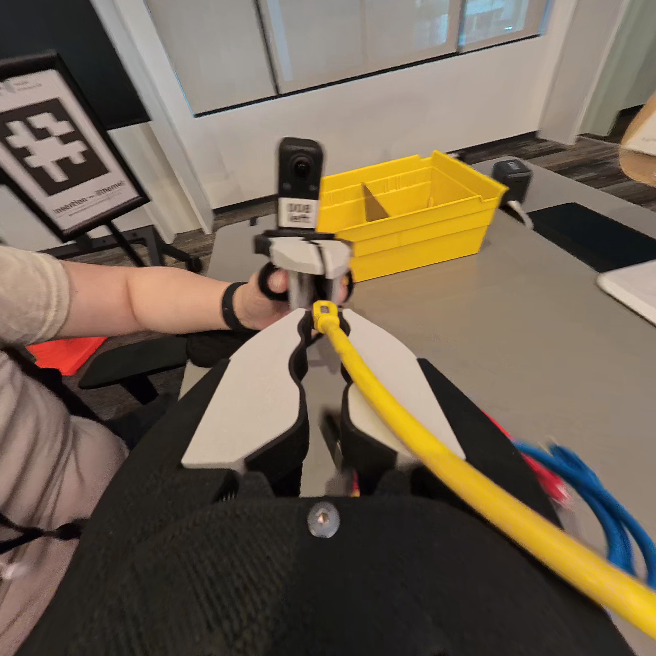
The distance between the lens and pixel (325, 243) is 8.8 in.
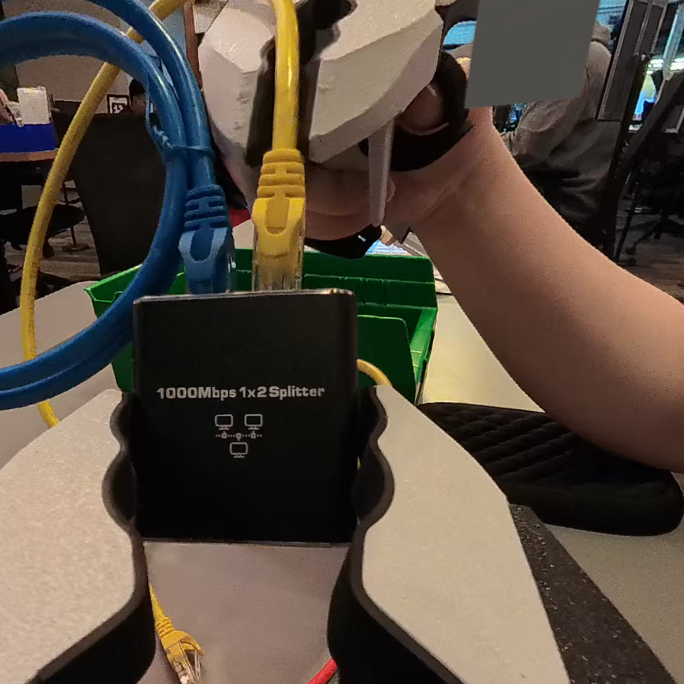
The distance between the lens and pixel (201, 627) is 9.3 in.
